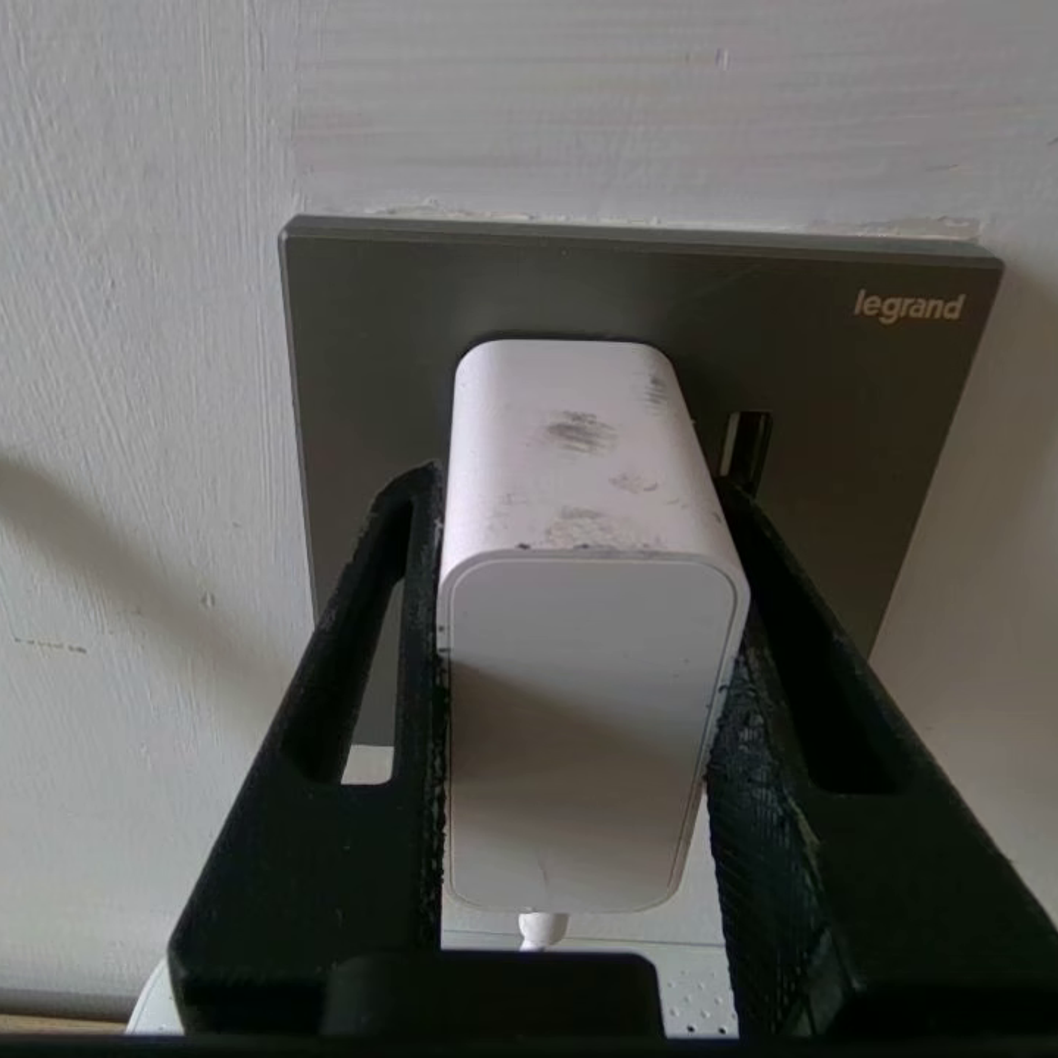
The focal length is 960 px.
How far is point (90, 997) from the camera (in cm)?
24.4
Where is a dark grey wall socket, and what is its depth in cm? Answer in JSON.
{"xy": [833, 382], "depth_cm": 12.3}
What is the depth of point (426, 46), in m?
0.111
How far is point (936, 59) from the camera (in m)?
0.107
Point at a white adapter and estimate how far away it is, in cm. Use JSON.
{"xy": [588, 617], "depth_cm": 9.3}
